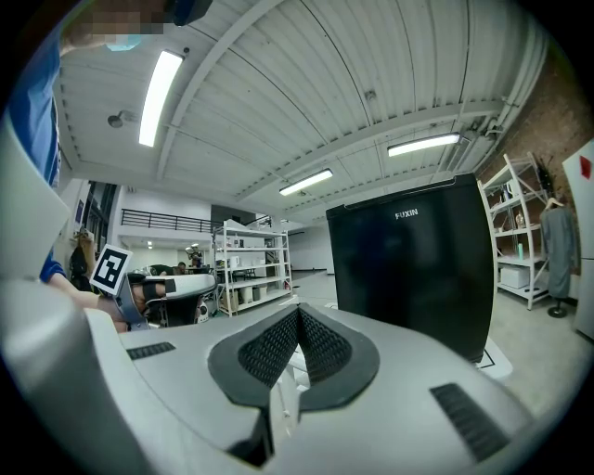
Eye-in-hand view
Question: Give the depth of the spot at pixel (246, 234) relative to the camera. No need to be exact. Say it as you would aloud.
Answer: three hundred twenty centimetres

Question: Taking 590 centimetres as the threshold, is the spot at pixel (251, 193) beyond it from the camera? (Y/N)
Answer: N

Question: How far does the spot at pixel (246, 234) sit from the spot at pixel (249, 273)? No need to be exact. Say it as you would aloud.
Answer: two hundred thirty-six centimetres

